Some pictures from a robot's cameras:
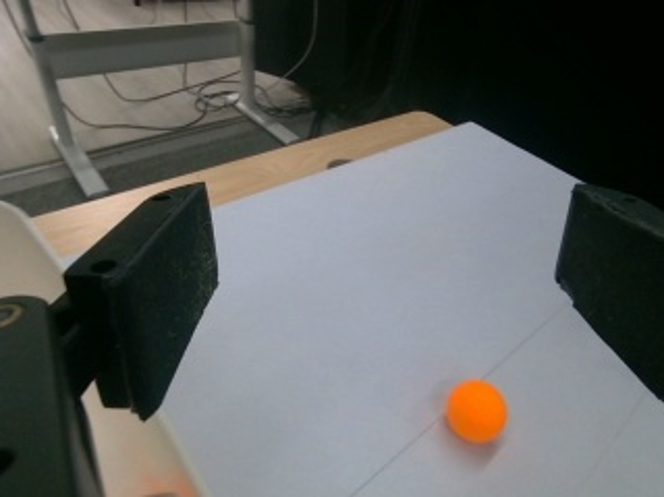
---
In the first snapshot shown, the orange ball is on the right.
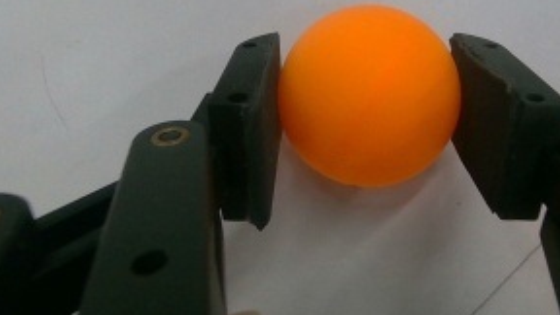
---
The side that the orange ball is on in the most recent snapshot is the right.
